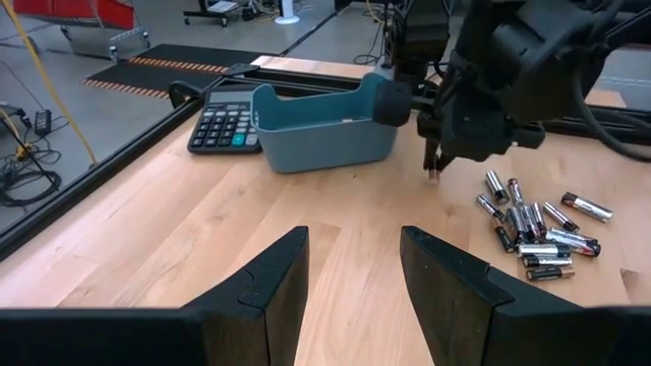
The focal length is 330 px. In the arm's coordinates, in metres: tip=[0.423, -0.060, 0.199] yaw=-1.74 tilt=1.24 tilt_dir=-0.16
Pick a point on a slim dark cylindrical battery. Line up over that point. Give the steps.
Slim dark cylindrical battery: at (493, 183)
Where the gripper would land: below the picture
Gap right in the picture ≈ 0.196 m
Gap up in the picture ≈ 0.255 m
Picture right, in the arm's axes = (cos(yaw), sin(yaw)) = (cos(-1.74), sin(-1.74)) = (-0.168, -0.986)
Picture up, in the arm's axes = (-sin(yaw), cos(yaw)) = (0.986, -0.168)
Move = gap right · picture right + gap up · picture up = 0.196 · (-0.168, -0.986) + 0.255 · (0.986, -0.168) = (0.219, -0.236) m
New position = tip + move = (0.423, -0.060) + (0.219, -0.236) = (0.642, -0.296) m
Length of the move = √(0.219² + (-0.236)²) = 0.322 m
Lined up to begin with (within 0.02 m)? 0.322 ≥ 0.02, so no
